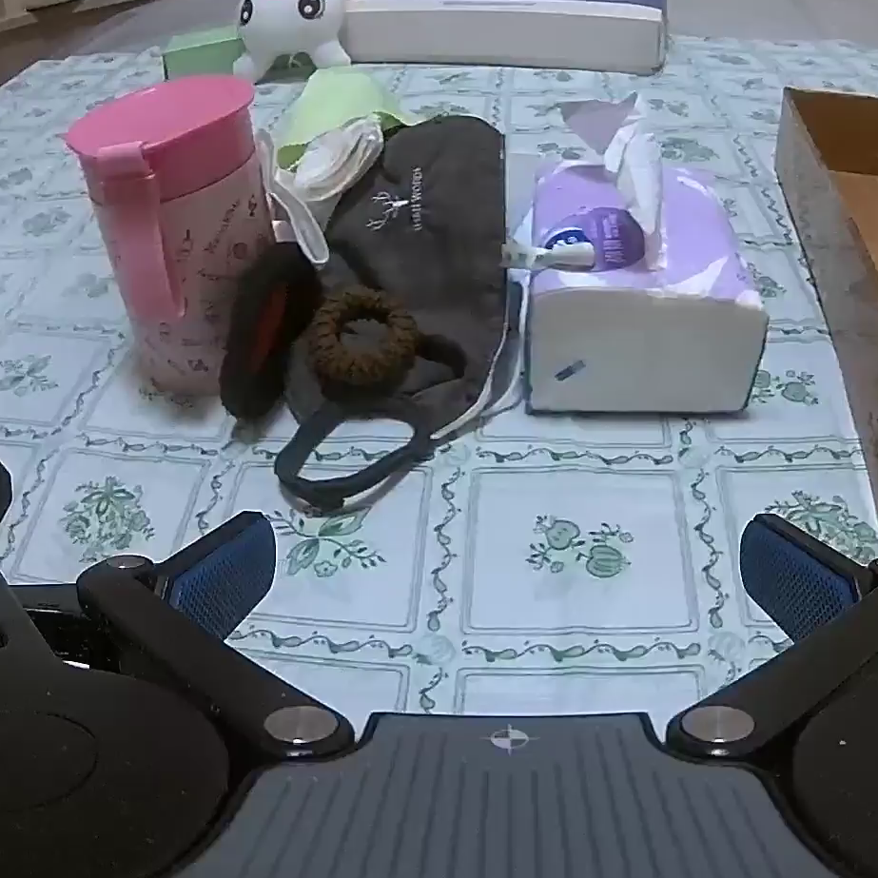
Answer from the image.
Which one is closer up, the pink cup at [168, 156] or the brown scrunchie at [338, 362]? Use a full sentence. The pink cup at [168, 156] and the brown scrunchie at [338, 362] differ in depth, and the closer of them is the pink cup.
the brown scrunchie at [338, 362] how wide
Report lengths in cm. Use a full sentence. The physical width of the brown scrunchie at [338, 362] comes out to 4.9 centimetres.
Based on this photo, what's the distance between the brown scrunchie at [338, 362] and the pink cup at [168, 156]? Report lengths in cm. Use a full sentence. Measured in 3D, the distance from the brown scrunchie at [338, 362] to the pink cup at [168, 156] is 11.5 centimetres.
